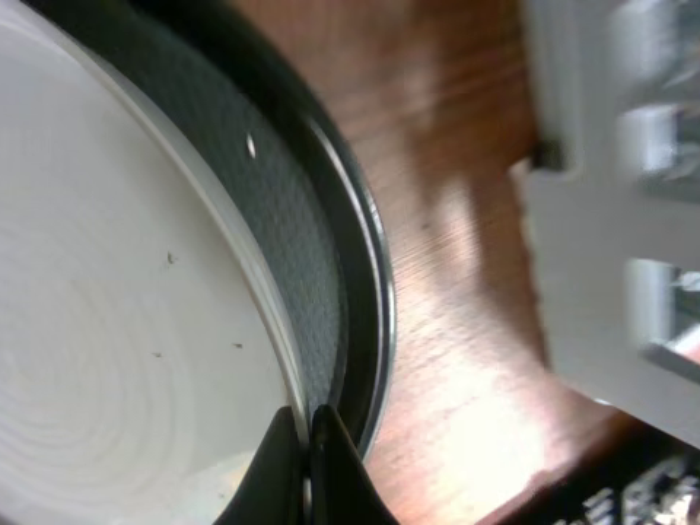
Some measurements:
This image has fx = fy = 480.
Camera distance of the spot at pixel (498, 123) (centimeters)? No need to be exact. Answer: 24
The spot at pixel (624, 102): less than 10 cm from camera? Answer: no
The spot at pixel (387, 411) or the spot at pixel (235, 155), farther from camera? Answer: spot at pixel (387, 411)
Need depth of the spot at pixel (585, 391) from the camera. Answer in centimeters. No need to be exact. Answer: 31
Please compare the spot at pixel (264, 145) and the spot at pixel (318, 306) and say which is nearer to the camera. Answer: spot at pixel (264, 145)
Not the pixel distance, the real one: how far is the spot at pixel (624, 102) from the spot at pixel (318, 306) (centimeters)? No need to be exact. Answer: 15
